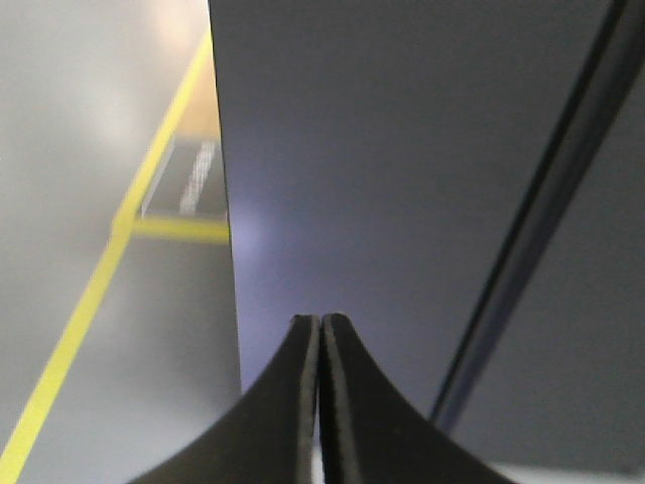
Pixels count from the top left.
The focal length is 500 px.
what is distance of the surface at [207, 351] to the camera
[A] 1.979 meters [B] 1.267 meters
B
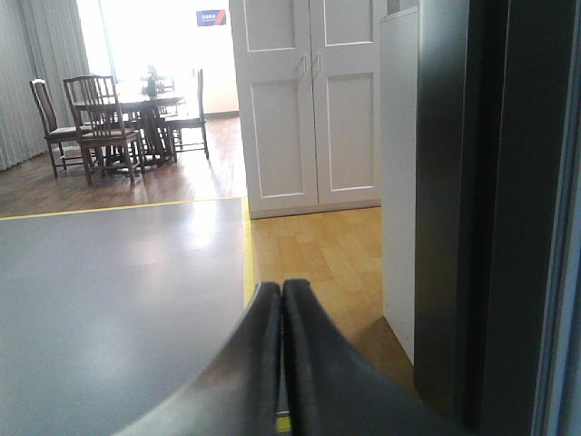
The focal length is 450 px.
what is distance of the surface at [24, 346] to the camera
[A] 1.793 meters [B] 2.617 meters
A
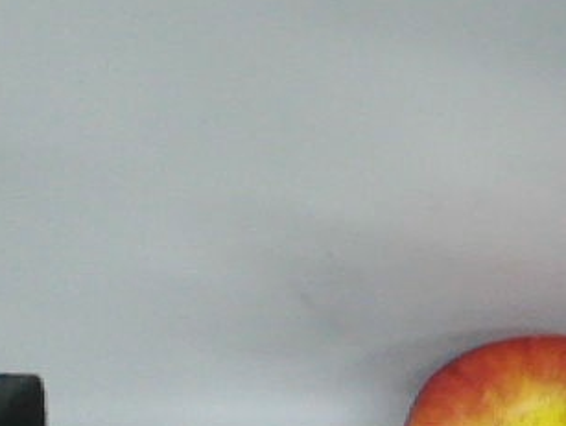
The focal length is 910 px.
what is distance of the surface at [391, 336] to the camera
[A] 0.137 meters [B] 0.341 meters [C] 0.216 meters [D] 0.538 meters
C
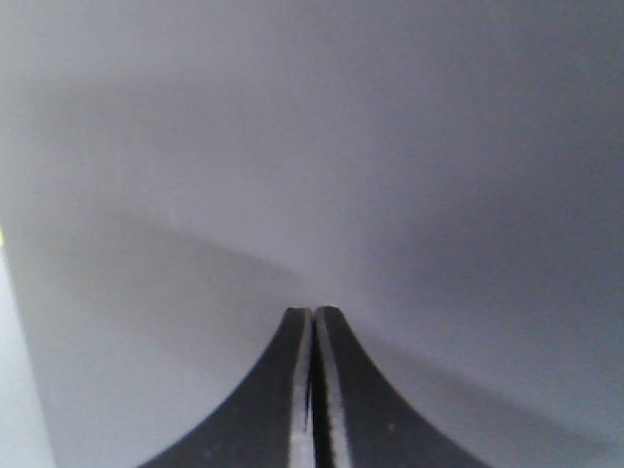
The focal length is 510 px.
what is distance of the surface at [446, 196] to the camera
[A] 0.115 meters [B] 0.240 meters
A
